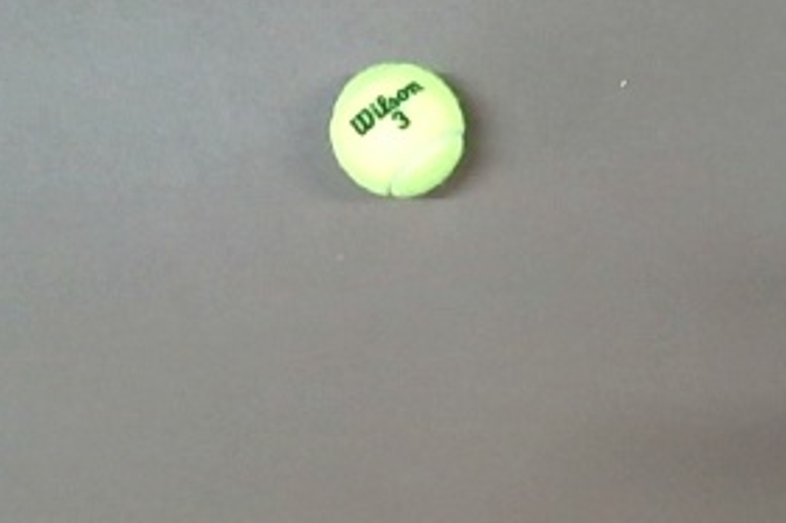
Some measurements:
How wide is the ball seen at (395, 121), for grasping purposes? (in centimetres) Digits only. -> 6.6
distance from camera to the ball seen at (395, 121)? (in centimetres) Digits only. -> 53.6
